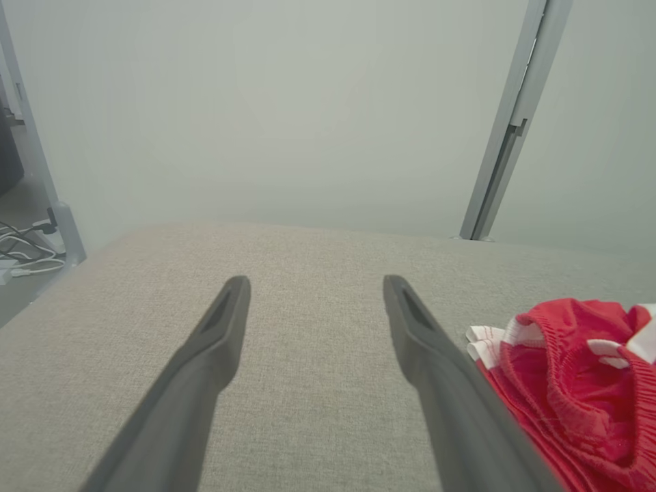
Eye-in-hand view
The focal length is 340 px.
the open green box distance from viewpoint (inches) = Not found.
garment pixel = <603, 389>
